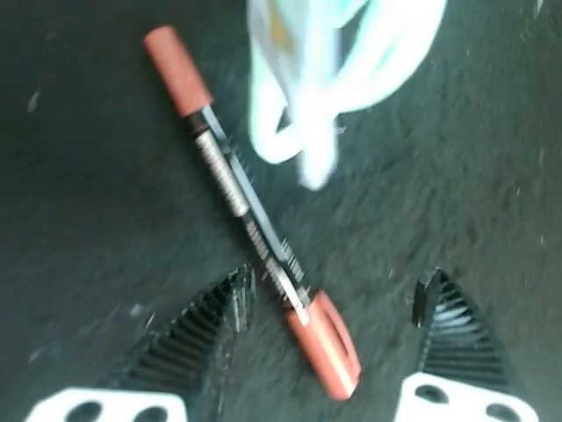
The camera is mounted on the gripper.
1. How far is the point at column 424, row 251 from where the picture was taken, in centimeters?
Roughly 20.9 centimeters.
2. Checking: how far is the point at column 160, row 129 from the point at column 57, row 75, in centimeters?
Roughly 3.9 centimeters.
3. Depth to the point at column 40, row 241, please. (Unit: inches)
It's 5.7 inches away.
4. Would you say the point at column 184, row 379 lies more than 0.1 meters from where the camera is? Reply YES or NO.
NO.
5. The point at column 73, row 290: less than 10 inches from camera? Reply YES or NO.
YES.
